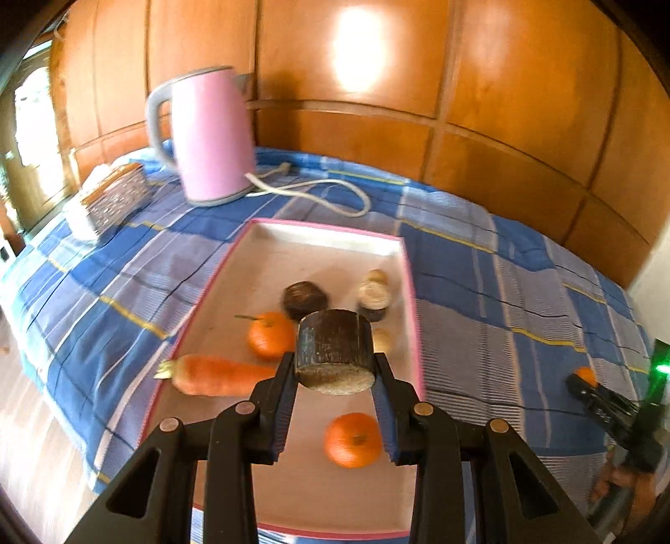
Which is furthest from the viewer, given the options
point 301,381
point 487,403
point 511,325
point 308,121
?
point 308,121

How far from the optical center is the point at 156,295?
0.810 feet

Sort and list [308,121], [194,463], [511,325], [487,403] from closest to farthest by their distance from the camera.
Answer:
1. [194,463]
2. [487,403]
3. [511,325]
4. [308,121]

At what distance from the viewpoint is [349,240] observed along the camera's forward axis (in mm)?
310

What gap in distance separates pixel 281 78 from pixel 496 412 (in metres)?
0.641

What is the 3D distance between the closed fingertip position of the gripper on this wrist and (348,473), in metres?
0.096

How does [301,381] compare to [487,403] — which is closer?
[301,381]

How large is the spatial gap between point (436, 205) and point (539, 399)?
1.216ft

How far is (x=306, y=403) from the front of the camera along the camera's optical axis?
184 mm

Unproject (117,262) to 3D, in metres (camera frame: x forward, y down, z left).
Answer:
(0.290, -0.044, 0.328)

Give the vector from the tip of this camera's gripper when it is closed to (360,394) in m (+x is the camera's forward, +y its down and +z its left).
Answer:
(0.063, 0.048, -0.022)

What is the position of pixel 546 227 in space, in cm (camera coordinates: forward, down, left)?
(42.8, -14.6, -49.4)

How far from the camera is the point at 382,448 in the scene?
14.0 centimetres

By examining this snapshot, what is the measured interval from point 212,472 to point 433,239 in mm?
390

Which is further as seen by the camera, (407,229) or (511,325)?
(407,229)

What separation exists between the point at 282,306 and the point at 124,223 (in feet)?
1.320

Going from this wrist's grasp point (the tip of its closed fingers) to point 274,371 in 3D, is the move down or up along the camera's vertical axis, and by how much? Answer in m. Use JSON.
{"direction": "down", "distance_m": 0.025}

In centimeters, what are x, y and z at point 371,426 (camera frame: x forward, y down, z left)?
(14.6, 8.5, -2.5)

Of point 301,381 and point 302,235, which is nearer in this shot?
point 301,381

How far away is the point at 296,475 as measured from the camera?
0.473 ft

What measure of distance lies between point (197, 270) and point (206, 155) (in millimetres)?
202

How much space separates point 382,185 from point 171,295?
42.4cm

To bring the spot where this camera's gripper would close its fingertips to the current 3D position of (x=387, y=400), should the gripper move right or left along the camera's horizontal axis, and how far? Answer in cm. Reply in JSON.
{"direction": "right", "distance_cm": 2.0}

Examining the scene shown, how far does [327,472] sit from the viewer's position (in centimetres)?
14.8

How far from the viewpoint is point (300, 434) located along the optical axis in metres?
0.167

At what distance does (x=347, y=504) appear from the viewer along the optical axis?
0.430ft

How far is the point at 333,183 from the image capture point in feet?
1.518
